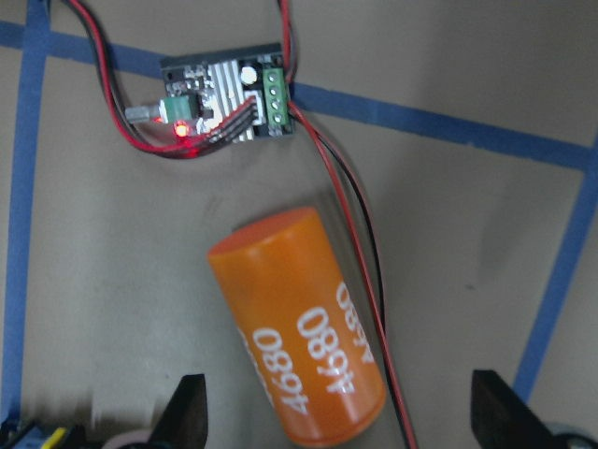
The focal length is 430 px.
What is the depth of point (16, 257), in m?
0.197
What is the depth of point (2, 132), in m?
0.185
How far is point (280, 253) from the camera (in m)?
0.147
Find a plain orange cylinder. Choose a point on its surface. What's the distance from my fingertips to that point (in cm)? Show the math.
Where the fingertips would meet: at (335, 381), depth ≈ 16.0 cm
Plain orange cylinder: at (277, 271), depth ≈ 14.7 cm
Forward = object depth − fingertip depth = 14.7 − 16.0 = -1.3 cm
Right of the fingertips ≈ -2.1 cm
Down from the fingertips ≈ -4.2 cm
Straight-line distance = √(forward² + right² + down²) = √((-1.3)² + (-2.1)² + (-4.2)²) = 4.9 cm
